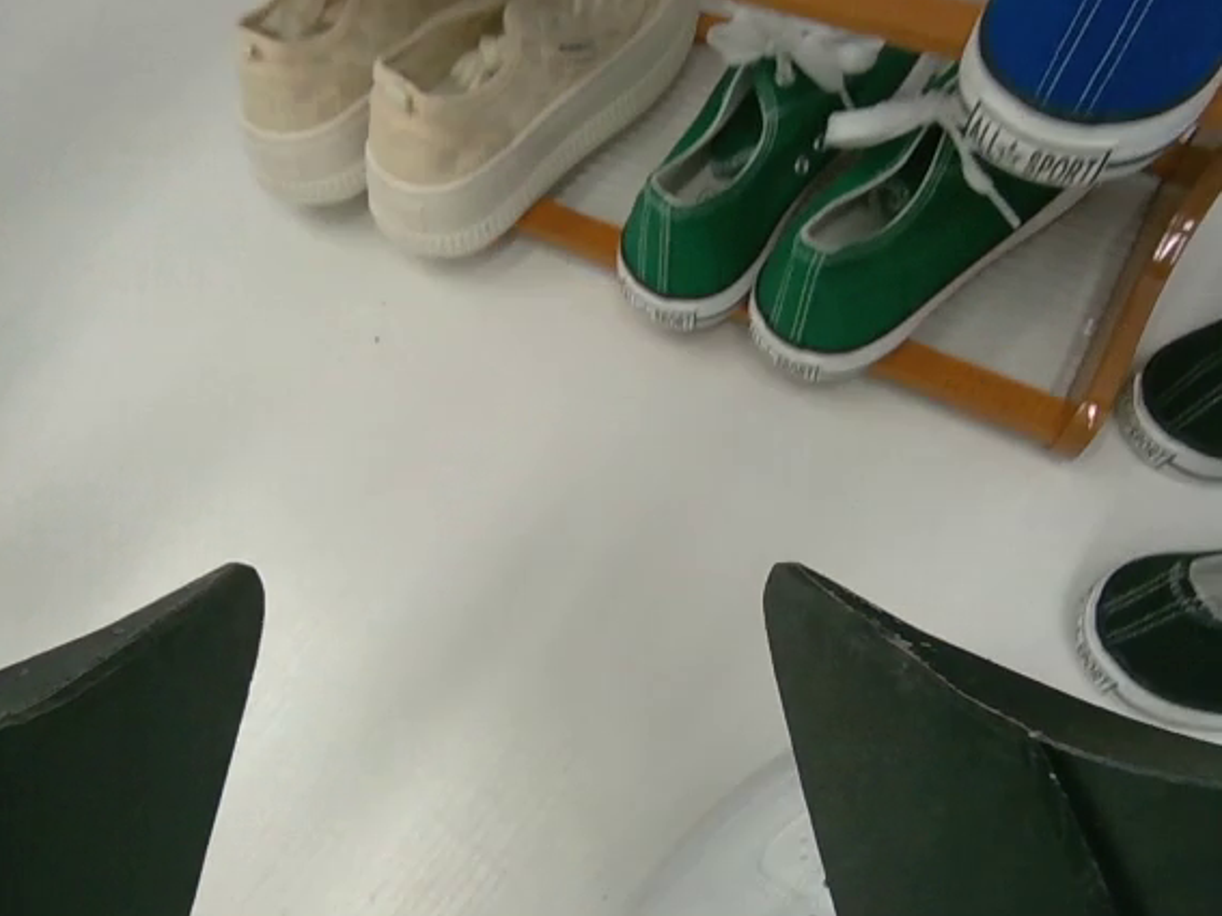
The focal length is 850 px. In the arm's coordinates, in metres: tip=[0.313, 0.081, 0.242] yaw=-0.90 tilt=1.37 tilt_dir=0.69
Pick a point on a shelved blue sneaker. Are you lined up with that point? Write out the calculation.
Shelved blue sneaker: at (1104, 37)
Where the gripper would land if lowered straight down: (582, 779)
Gap right in the picture ≈ 0.157 m
Gap up in the picture ≈ 0.156 m
Picture right, in the arm's axes = (cos(yaw), sin(yaw)) = (cos(-0.90), sin(-0.90)) = (0.622, -0.783)
Picture up, in the arm's axes = (-sin(yaw), cos(yaw)) = (0.783, 0.622)
Move = gap right · picture right + gap up · picture up = 0.157 · (0.622, -0.783) + 0.156 · (0.783, 0.622) = (0.220, -0.026) m
Goal = tip + move = (0.313, 0.081) + (0.220, -0.026) = (0.533, 0.055) m
Distance to move = √(0.220² + (-0.026)²) = 0.222 m
Lined up (within 0.02 m)? 0.222 ≥ 0.02, so no
